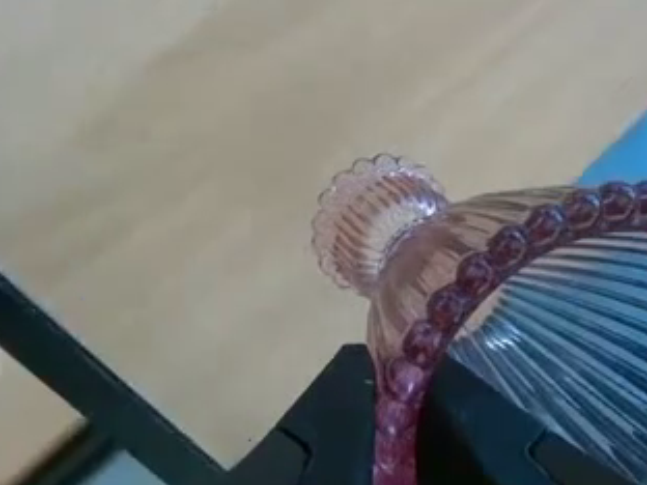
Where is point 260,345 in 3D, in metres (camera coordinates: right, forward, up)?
(-0.020, 0.210, -0.032)

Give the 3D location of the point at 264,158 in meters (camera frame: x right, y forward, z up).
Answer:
(-0.017, 0.197, 0.024)

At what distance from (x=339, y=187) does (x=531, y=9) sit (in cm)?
9.6

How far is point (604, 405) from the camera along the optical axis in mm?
127

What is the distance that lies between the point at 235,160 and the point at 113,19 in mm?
49

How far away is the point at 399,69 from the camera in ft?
0.67

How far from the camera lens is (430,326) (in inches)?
3.63

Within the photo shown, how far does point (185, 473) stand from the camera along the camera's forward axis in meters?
0.21

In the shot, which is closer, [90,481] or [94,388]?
[94,388]

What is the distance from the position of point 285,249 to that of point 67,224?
0.206 feet

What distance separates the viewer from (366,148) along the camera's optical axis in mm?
207

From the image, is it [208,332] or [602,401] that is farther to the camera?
[208,332]

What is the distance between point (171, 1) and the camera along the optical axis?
0.18 m

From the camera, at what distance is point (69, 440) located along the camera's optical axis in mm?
348

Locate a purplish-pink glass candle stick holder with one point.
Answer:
(565, 326)

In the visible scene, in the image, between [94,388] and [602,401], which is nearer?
[602,401]

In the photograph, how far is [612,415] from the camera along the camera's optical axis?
0.13m

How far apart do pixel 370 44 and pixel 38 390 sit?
24.9cm
